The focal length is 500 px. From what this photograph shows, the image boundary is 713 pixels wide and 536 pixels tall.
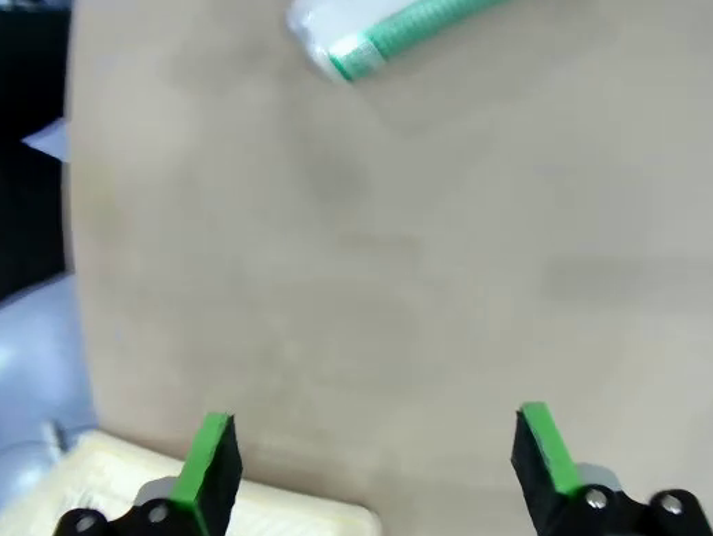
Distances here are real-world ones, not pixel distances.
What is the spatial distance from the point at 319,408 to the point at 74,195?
0.750 feet

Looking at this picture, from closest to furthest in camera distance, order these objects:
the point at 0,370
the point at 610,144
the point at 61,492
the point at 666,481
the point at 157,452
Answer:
the point at 610,144, the point at 666,481, the point at 61,492, the point at 157,452, the point at 0,370

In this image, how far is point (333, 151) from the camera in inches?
10.71

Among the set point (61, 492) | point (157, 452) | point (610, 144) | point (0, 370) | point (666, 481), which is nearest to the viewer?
point (610, 144)

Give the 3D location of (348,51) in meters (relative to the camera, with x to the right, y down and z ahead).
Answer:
(-0.004, -0.099, 0.214)

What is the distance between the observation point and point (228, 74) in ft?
0.900

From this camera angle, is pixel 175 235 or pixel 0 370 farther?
pixel 0 370

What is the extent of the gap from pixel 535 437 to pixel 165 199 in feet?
0.869

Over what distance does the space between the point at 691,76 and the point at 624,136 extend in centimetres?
5.8

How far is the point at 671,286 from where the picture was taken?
245 mm

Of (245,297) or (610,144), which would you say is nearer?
(610,144)

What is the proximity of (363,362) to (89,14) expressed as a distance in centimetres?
30.4

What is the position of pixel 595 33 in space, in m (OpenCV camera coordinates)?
(0.127, -0.128, 0.226)

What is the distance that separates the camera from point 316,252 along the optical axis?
0.287 m

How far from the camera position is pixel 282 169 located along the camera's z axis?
28.0 cm

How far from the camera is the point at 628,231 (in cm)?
24.5

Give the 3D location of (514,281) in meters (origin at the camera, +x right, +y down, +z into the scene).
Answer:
(0.087, 0.007, 0.265)

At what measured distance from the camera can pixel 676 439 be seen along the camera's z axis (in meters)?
0.262

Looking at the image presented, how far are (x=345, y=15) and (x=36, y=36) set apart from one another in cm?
49.7

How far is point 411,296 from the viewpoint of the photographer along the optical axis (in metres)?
0.281

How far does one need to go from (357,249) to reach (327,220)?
0.024 metres

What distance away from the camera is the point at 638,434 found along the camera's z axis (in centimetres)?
26.7

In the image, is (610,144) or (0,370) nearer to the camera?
(610,144)
